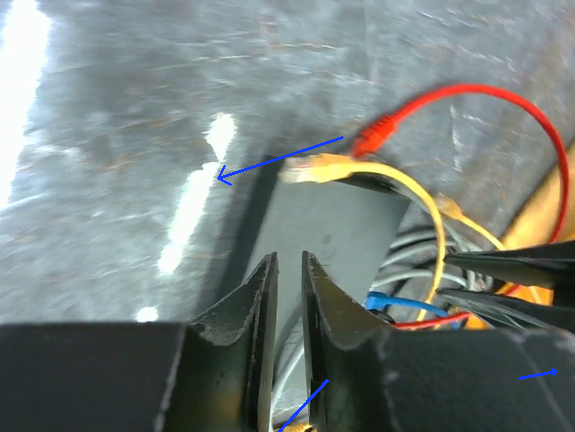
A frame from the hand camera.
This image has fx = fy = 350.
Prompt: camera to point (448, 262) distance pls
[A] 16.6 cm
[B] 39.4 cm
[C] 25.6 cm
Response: C

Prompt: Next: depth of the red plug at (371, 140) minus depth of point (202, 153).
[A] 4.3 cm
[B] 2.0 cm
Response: A

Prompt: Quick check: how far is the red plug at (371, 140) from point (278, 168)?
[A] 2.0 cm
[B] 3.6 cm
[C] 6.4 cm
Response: C

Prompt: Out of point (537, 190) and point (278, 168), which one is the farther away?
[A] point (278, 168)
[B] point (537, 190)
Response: B

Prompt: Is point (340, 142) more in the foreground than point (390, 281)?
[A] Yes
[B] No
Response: A

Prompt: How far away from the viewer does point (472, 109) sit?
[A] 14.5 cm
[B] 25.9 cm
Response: B

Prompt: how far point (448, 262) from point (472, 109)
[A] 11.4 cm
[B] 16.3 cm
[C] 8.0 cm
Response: A

